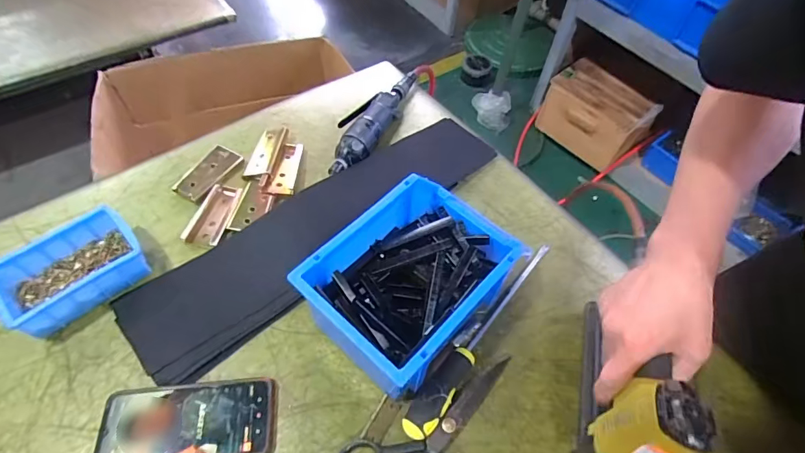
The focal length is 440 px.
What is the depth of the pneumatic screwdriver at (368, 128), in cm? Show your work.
Opposite edges: (410, 71), (333, 174)
Actual size across the view ≈ 19.9 cm
Size in the image = √((410 - 333)² + (174 - 71)²) = 129 px
Depth = focal length · actual size / size in the image = 440 · 19.9 / 129 = 67.9 cm
